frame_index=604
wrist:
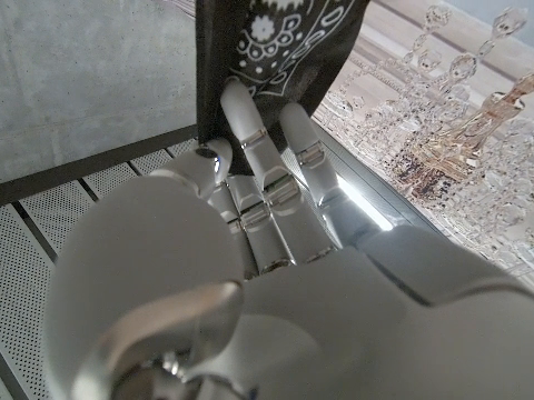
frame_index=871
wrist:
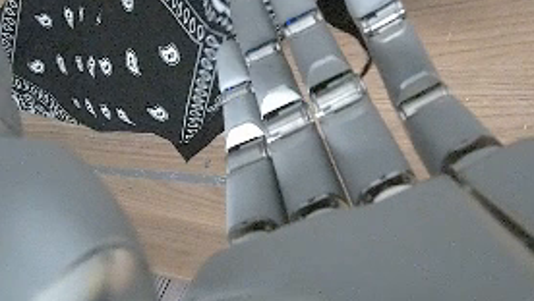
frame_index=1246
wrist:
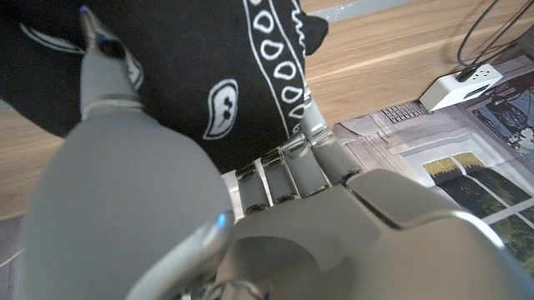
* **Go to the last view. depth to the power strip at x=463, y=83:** 43.7 cm
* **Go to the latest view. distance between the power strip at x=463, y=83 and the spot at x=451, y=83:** 2.8 cm
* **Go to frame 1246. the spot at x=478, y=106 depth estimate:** 50.5 cm
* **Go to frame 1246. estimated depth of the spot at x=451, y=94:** 44.2 cm
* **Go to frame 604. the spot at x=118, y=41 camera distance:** 77.3 cm
